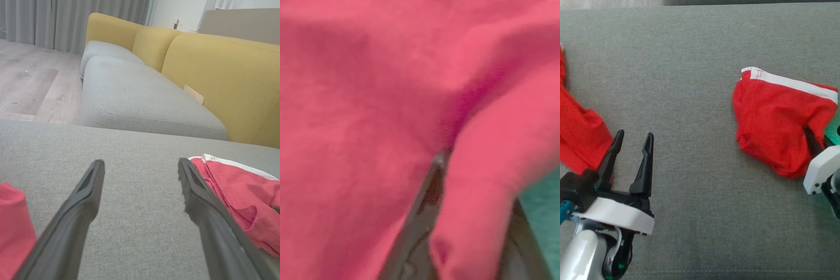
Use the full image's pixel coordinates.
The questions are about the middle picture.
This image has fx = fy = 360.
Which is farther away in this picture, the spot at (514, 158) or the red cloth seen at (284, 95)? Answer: The red cloth seen at (284, 95)
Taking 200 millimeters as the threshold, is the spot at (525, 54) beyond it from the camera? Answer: No
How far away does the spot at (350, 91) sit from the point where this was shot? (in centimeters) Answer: Around 10.2 centimeters
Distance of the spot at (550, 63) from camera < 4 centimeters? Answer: No
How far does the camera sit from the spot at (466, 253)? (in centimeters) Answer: Around 6.4 centimeters
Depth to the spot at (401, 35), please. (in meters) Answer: Around 0.103 meters
